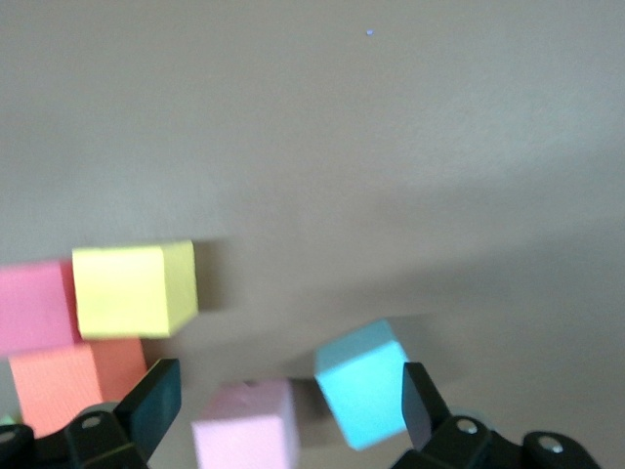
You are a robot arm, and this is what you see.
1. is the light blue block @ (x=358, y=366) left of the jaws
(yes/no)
no
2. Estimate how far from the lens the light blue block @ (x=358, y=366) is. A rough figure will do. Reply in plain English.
Looks like 26 cm.
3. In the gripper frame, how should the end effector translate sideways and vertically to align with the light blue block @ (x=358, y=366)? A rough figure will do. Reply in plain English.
The gripper should go 4 cm right and 3 cm down.
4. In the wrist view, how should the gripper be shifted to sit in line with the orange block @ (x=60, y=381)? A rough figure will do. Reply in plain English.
Go 17 cm left and 4 cm down.
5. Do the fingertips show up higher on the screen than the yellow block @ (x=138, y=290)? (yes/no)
No.
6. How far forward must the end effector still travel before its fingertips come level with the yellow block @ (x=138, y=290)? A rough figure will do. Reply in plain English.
The yellow block @ (x=138, y=290) is 9 cm ahead.
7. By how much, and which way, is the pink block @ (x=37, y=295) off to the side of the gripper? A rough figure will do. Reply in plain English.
For the pink block @ (x=37, y=295): 18 cm left.
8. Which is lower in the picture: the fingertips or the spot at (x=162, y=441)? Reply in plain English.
The spot at (x=162, y=441) is lower in the picture.
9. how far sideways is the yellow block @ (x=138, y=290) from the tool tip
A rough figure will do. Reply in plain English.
For the yellow block @ (x=138, y=290): 11 cm left.
